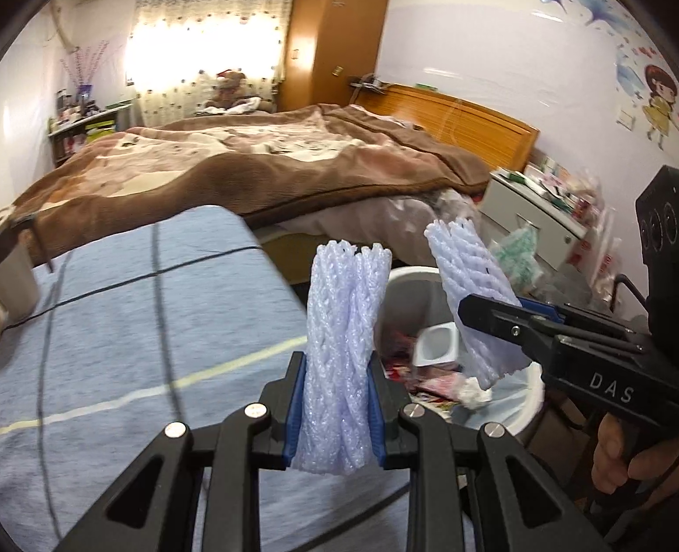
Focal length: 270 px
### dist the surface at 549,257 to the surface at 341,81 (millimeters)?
1886

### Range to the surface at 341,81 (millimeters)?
1698

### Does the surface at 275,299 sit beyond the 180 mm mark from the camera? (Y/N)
Y

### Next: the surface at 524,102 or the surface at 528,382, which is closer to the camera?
surface at 528,382

